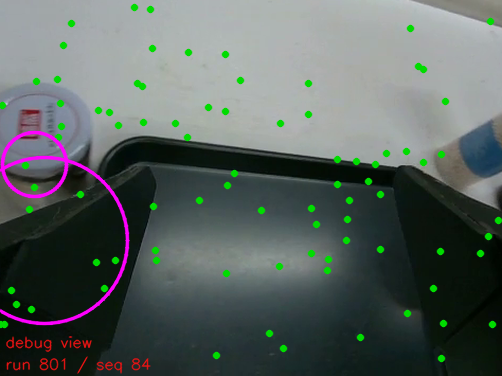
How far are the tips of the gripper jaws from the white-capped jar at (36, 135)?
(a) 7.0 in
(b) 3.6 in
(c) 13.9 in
a
